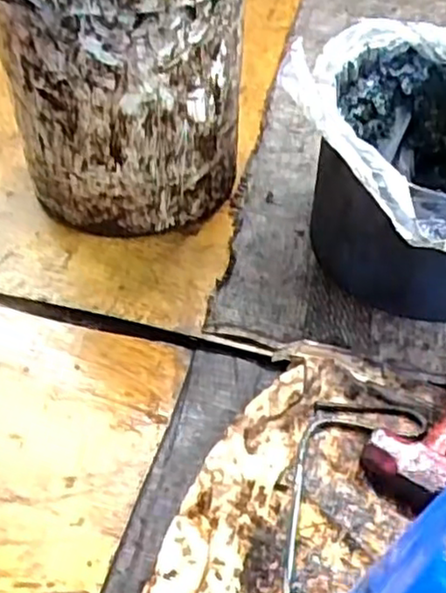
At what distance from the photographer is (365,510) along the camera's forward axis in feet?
1.970

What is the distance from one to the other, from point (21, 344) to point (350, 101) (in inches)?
17.49

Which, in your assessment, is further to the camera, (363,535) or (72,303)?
(72,303)

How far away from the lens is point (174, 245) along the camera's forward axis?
82.3 centimetres

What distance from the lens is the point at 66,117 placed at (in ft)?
2.409

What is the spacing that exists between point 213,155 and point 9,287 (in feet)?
0.912

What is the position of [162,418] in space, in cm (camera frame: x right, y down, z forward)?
(-5.9, 11.8, 68.0)

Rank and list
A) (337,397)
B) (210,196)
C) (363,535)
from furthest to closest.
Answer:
(210,196) → (337,397) → (363,535)

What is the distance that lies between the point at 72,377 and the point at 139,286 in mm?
126

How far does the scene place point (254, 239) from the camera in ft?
2.680

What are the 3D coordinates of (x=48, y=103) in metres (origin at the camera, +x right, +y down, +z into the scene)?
(-0.187, -0.207, 0.735)

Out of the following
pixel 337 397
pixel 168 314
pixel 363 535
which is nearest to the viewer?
pixel 363 535

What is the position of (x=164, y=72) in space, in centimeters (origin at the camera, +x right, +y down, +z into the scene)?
(-5.9, -22.7, 69.0)

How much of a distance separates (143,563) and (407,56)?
0.576 meters

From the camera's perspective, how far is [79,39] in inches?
26.27

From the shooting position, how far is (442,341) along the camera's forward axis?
2.338ft

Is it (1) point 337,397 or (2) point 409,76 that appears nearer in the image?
(1) point 337,397

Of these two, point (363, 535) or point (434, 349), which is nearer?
point (363, 535)

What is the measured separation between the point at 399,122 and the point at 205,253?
271 millimetres

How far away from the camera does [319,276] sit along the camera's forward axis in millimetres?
777

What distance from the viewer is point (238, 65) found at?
0.752m

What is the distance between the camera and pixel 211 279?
2.550 feet

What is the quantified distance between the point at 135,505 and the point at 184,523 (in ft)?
0.214
